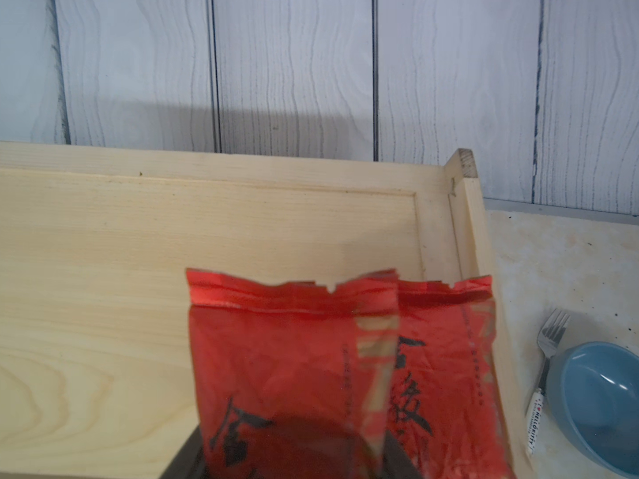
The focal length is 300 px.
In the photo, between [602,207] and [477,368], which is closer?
[477,368]

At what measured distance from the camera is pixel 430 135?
0.38 meters

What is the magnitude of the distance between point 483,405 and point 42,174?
0.25m

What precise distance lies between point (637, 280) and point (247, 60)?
0.56 metres

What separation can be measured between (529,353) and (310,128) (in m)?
0.37

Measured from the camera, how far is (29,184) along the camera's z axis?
0.536ft

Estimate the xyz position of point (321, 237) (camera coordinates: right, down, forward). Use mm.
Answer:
(0, -1, 174)

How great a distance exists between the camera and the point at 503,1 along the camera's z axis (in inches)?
10.76

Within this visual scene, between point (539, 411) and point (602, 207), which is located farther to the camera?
point (602, 207)

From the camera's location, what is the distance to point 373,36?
29.3cm

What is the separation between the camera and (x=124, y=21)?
278 mm

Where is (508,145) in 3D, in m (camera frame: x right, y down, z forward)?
(0.225, -0.105, 0.385)

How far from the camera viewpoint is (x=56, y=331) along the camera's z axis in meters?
0.14

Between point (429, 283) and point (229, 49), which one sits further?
point (229, 49)

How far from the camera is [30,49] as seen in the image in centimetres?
29.7

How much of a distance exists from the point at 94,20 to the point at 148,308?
0.975 feet

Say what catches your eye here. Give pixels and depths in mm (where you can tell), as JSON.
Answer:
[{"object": "fork", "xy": [548, 347], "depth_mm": 380}, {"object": "held red sachet", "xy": [286, 355]}, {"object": "shelf", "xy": [80, 287], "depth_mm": 146}]

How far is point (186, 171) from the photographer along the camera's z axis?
177 millimetres
